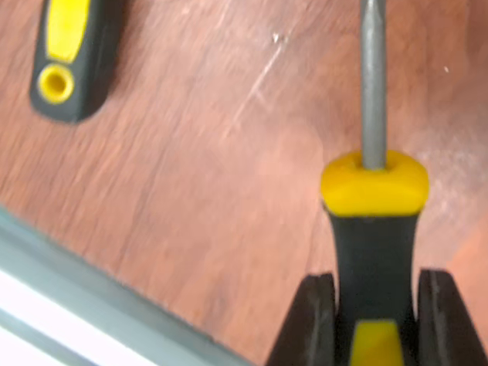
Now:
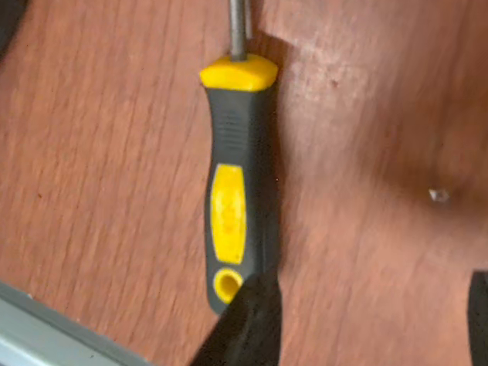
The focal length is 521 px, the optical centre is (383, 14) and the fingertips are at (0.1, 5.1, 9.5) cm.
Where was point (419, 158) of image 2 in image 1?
[268, 2]
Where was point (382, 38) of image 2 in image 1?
out of view
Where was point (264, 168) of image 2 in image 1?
out of view
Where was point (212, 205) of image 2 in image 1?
[52, 2]
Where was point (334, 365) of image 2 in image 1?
[150, 191]
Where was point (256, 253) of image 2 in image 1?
[91, 56]
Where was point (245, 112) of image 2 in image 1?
out of view
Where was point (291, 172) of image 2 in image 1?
out of view
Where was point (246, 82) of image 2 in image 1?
out of view
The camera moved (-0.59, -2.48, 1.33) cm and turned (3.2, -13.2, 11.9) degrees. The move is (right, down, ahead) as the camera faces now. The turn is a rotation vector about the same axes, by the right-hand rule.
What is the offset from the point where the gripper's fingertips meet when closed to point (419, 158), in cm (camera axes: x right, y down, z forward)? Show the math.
In image 1: (268, 2)
Lens distortion: small, but non-square pixels can throw off triangulation
Depth by eye ≈ 12.3 cm
Right of the camera ≈ 0.9 cm
Down from the camera ≈ 3.2 cm
From the fingertips = (right, down, depth) − fingertips = (0.9, 3.2, 12.3) − (0.1, 5.1, 9.5) = (0.8, -1.9, 2.8) cm
Between the fingers? no
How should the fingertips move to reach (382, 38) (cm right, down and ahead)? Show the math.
In image 1: out of view, so can't triangulate
Depth by eye ≈ 12.0 cm
Right of the camera = (x − centre x) × depth ÷ focal length = (382 − 383) × 12.0 ÷ 521 = 0.0 cm
Down from the camera = (y − centre y) × depth ÷ focal length = (38 − 14) × 12.0 ÷ 521 = 0.6 cm
From the fingertips = (right, down, depth) − fingertips = (0.0, 0.6, 12.0) − (0.1, 5.1, 9.5) = (-0.1, -4.5, 2.5) cm
Between the fingers? no
